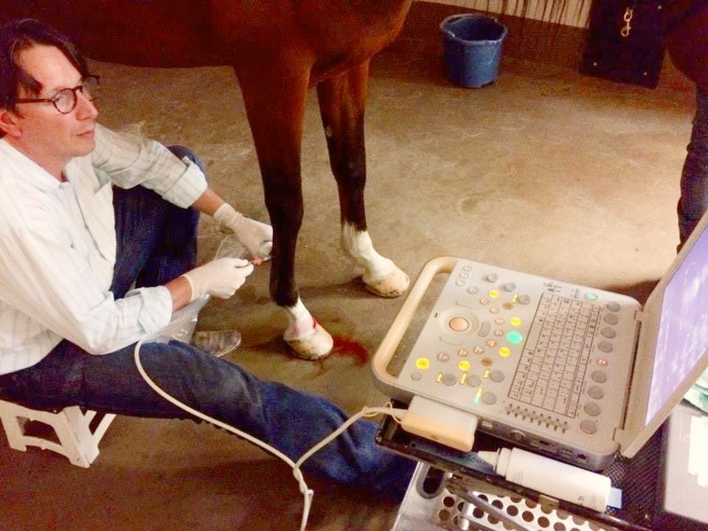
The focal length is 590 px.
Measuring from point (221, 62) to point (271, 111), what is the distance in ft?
0.49

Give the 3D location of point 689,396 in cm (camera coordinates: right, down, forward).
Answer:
(41, 16, 72)

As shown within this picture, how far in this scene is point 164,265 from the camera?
132 cm

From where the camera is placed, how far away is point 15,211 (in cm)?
81

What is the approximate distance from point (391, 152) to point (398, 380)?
1418 mm

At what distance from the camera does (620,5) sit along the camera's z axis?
87.0 inches

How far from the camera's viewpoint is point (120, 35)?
109 cm

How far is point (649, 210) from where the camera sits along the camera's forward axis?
1.77 meters

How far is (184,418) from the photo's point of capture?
3.39 feet

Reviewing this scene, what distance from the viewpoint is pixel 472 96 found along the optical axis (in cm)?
234

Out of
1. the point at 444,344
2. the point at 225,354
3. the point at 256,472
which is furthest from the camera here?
the point at 225,354

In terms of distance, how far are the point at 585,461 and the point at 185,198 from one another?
3.16 ft

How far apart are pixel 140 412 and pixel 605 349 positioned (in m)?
0.76

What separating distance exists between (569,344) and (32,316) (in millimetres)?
777

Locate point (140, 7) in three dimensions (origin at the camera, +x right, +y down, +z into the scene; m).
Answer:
(-0.37, -0.45, 1.03)

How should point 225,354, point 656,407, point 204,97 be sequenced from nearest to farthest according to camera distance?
1. point 656,407
2. point 225,354
3. point 204,97

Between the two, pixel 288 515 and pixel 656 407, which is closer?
pixel 656 407

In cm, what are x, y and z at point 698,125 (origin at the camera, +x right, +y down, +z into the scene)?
(80, -33, 136)

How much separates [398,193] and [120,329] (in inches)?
43.2

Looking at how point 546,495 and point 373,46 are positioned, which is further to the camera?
point 373,46

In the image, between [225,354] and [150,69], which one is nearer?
[225,354]

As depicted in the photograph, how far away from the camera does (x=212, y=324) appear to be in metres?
1.47

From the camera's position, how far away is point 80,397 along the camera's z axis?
1001 mm
